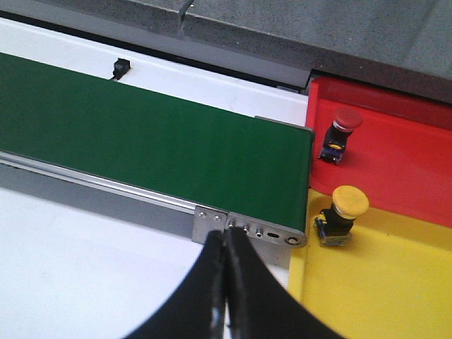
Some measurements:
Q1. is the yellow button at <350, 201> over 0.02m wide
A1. yes

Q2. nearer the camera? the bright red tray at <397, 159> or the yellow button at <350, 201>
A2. the yellow button

